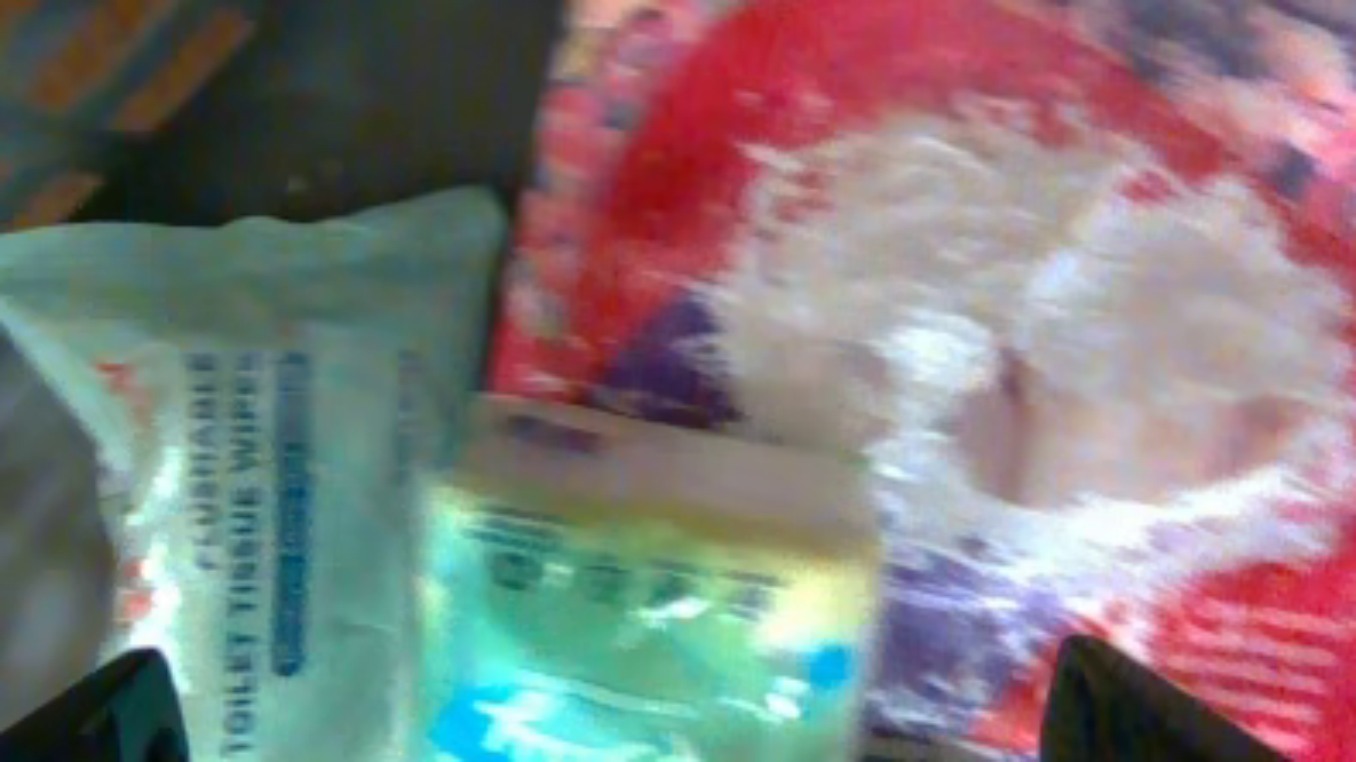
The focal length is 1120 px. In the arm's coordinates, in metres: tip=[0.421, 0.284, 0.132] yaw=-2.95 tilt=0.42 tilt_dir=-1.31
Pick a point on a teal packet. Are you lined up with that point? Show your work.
Teal packet: at (653, 554)
Going straight down, the gripper lands at: (620, 618)
Gap right in the picture ≈ 0.003 m
Gap up in the picture ≈ 0.007 m
Picture right, in the arm's axes = (cos(yaw), sin(yaw)) = (cos(-2.95), sin(-2.95)) = (-0.982, -0.190)
Picture up, in the arm's axes = (-sin(yaw), cos(yaw)) = (0.190, -0.982)
Move = gap right × picture right + gap up × picture up = 0.003 × (-0.982, -0.190) + 0.007 × (0.190, -0.982) = (-0.002, -0.007) m
Target = tip + move = (0.421, 0.284) + (-0.002, -0.007) = (0.419, 0.277) m
Length of the move = √((-0.002)² + (-0.007)²) = 0.007 m
Lined up (within 0.02 m)? 0.007 < 0.02, so yes
